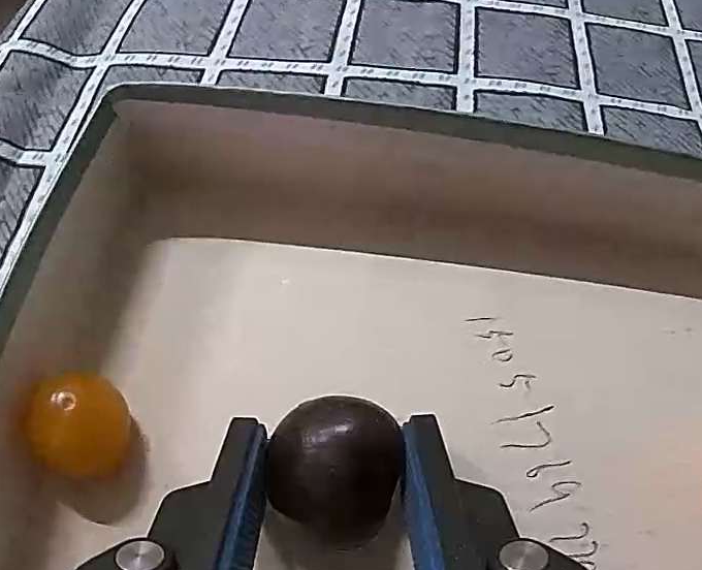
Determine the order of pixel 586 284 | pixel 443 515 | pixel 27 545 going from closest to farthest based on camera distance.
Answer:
pixel 443 515 < pixel 27 545 < pixel 586 284

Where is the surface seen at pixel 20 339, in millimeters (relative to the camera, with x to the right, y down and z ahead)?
(-68, 12, 119)

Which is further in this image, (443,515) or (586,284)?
(586,284)

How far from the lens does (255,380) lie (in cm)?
13.9

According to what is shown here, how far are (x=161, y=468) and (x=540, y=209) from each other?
4.09 inches

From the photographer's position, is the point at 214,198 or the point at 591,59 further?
the point at 591,59

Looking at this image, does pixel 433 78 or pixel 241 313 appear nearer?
pixel 241 313

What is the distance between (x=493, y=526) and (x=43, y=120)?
0.174 metres

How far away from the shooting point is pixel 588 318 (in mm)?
144

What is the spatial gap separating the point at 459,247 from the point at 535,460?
5.3 centimetres

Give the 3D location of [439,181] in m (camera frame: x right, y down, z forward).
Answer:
(0.020, -0.024, 0.145)

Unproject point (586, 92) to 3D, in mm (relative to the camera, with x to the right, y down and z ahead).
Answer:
(74, -60, 183)

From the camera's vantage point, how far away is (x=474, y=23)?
0.650 ft

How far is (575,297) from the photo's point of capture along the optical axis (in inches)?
5.78

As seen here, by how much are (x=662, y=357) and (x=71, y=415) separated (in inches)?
5.22

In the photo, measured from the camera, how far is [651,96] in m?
0.183

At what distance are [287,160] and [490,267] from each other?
2.16 inches

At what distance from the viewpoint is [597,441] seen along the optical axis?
0.131m

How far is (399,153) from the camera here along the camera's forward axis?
0.464 feet

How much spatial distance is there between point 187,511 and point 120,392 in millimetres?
56

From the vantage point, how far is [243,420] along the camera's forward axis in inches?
4.57

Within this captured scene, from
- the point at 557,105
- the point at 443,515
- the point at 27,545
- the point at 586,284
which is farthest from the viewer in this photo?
the point at 557,105

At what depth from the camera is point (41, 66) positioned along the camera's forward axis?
187 millimetres
